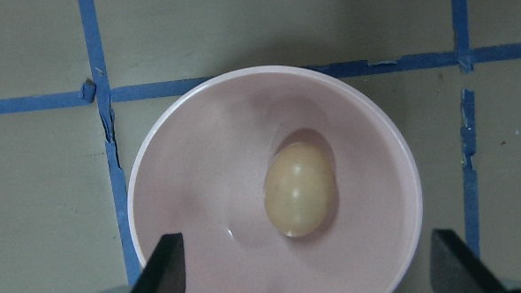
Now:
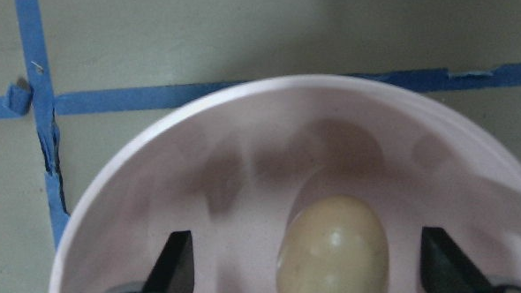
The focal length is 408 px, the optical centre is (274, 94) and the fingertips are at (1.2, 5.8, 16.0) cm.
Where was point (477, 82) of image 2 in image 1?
[387, 68]
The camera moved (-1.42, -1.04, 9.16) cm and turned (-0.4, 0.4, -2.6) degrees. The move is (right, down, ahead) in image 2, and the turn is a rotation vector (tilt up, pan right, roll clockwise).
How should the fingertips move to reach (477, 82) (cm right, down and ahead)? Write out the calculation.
Same point in image 1: (387, 68)
Lens distortion: small
Without the rotation = (387, 68) rotated by (0.4, -0.4, 2.6) degrees = (385, 70)
Shift in x = 385 - 477 = -92 px
Pixels from centre = 385 - 274 = 111 px
Depth = (focal length · move right - pixels from centre · move ahead) / shift = (408 · (-1.42) - 111 · 9.16) / (-92) = (-579.36 - 1016.76) / (-92) = -1596.12 / (-92) = 17.3 cm
Right of the camera = (x - centre x) · depth / focal length = (477 - 274) · 17.3 / 408 = 8.6 cm
Down from the camera = (y - centre y) · depth / focal length = (82 - 94) · 17.3 / 408 = -0.5 cm
From the fingertips = (right, down, depth) - fingertips = (8.6, -0.5, 17.3) - (1.2, 5.8, 16.0) = (7.4, -6.3, 1.3) cm
Between the fingers? no
